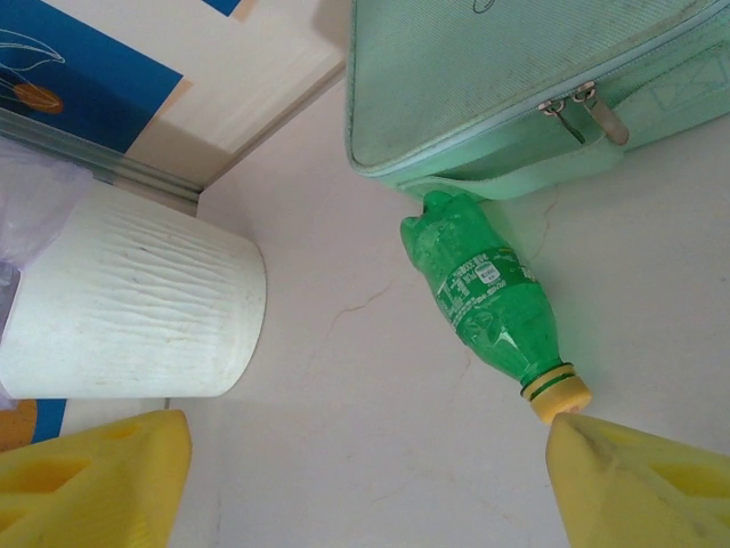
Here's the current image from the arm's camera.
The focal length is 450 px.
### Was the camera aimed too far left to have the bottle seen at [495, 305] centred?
yes

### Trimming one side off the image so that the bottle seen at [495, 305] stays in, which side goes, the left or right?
left

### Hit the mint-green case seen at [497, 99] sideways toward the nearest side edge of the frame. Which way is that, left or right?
right

